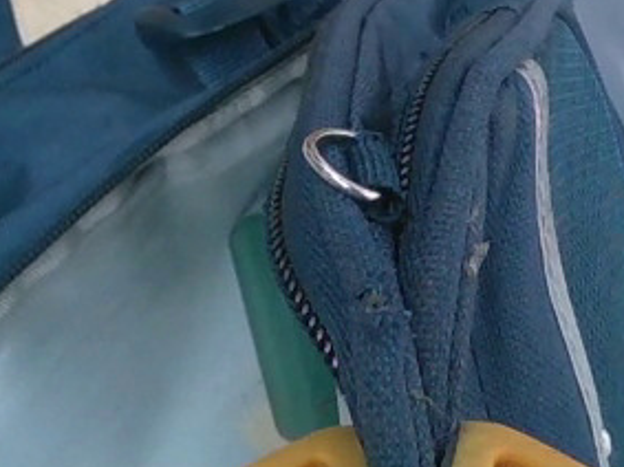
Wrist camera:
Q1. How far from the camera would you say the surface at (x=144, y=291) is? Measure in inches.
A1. 9.4 inches

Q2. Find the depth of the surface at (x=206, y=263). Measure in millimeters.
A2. 247 millimeters

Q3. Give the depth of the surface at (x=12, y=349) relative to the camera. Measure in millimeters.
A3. 217 millimeters

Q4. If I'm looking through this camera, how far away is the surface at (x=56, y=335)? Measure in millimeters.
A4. 224 millimeters

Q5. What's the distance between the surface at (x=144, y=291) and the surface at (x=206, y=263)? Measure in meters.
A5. 0.019 meters

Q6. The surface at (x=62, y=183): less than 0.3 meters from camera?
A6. yes

